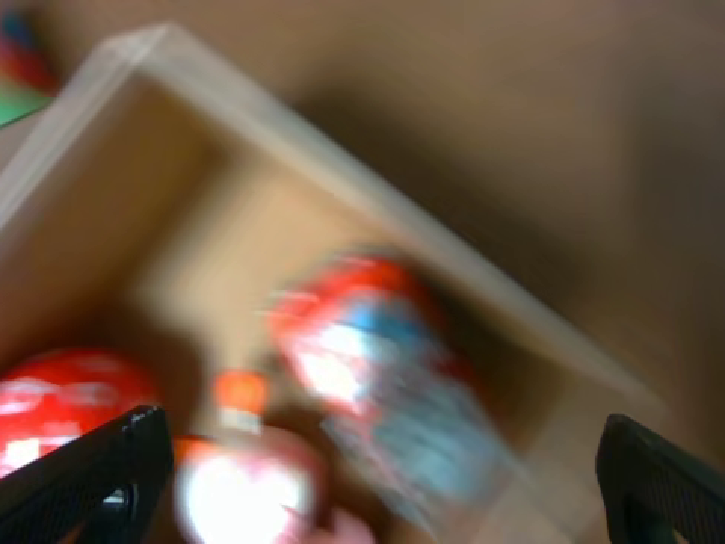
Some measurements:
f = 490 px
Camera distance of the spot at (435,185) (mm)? roughly 255 mm
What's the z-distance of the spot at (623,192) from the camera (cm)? roughly 25.6 cm
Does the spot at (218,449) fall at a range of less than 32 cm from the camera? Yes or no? yes
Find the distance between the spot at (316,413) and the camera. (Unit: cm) roughly 24.5 cm
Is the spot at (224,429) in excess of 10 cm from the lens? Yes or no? yes
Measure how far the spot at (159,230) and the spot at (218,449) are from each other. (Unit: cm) roughly 10.7 cm
